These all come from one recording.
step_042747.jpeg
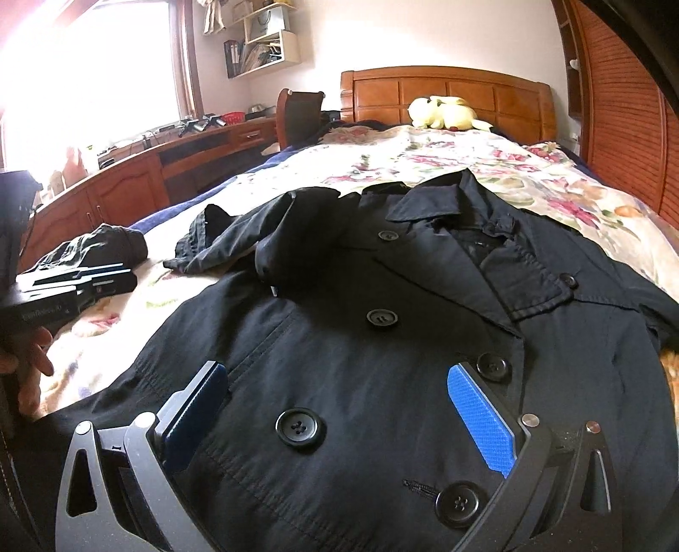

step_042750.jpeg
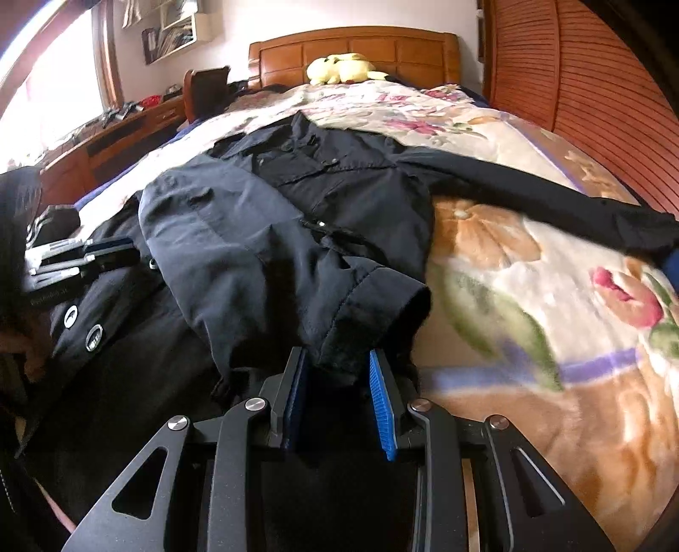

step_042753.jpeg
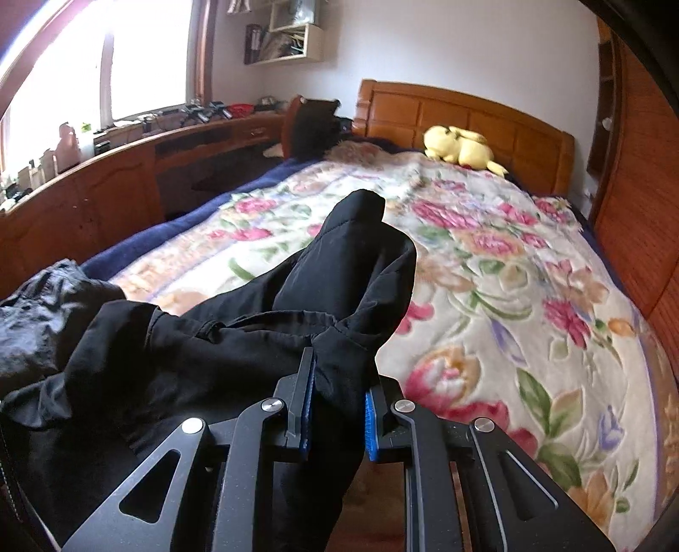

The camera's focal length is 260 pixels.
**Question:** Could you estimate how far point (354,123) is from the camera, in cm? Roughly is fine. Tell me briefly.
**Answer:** Point (354,123) sits 143 centimeters from the camera.

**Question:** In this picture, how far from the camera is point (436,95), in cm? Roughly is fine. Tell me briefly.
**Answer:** The depth of point (436,95) is 116 centimeters.

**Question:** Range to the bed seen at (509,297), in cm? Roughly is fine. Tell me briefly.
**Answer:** The depth of the bed seen at (509,297) is 31 centimeters.

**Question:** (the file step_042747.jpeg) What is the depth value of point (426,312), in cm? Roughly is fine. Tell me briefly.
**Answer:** The estimated depth of point (426,312) from the camera is 22 centimeters.

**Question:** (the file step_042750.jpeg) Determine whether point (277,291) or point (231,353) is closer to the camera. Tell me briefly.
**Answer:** Comparing point (277,291) with point (231,353), the nearer to the camera is point (231,353).

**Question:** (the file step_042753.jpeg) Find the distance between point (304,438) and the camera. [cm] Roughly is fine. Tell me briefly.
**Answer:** Along the camera's viewing axis, point (304,438) is 7 centimeters out.

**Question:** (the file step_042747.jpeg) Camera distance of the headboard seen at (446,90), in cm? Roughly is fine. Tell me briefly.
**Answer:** The estimated depth of the headboard seen at (446,90) from the camera is 115 centimeters.

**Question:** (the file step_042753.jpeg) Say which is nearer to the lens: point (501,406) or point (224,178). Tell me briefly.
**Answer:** Looking at point (501,406) and point (224,178), the camera sits closer to point (501,406).

